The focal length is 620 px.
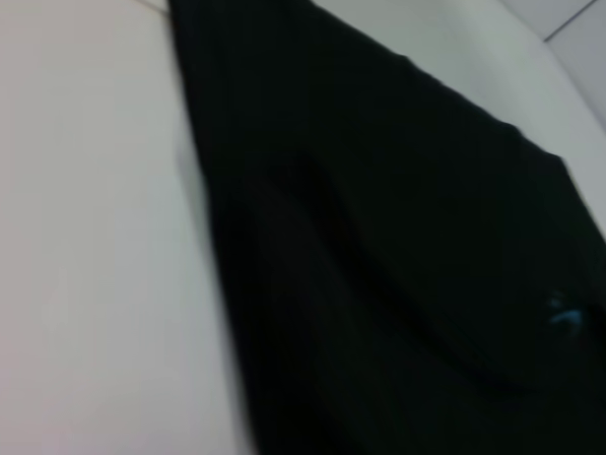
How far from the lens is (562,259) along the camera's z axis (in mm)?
523

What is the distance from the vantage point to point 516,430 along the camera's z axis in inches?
12.78

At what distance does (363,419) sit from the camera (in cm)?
23.2

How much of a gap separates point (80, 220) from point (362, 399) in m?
0.123

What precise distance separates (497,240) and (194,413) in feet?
1.019

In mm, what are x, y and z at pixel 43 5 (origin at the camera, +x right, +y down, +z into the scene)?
(-112, -95, 267)

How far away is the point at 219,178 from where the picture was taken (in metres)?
0.272

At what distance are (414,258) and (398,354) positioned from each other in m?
0.075

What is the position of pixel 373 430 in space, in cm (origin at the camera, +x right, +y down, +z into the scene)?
(2.6, 7.6, 23.3)

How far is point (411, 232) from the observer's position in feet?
1.212

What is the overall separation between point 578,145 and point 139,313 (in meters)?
0.769

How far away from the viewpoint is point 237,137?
0.300 meters

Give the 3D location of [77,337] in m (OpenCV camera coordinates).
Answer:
(-0.069, 0.034, 0.189)

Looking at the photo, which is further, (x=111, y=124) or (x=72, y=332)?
(x=111, y=124)

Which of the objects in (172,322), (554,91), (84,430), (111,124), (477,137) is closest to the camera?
(84,430)

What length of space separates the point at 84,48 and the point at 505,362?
0.893 ft

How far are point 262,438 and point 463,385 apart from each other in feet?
0.450

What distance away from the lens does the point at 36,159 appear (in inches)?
8.54

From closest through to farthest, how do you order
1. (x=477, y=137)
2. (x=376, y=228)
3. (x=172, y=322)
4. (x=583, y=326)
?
(x=172, y=322), (x=376, y=228), (x=583, y=326), (x=477, y=137)

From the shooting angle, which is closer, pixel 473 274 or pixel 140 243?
pixel 140 243

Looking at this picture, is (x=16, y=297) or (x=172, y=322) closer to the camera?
(x=16, y=297)

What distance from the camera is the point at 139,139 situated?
0.260 m

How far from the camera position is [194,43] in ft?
1.074
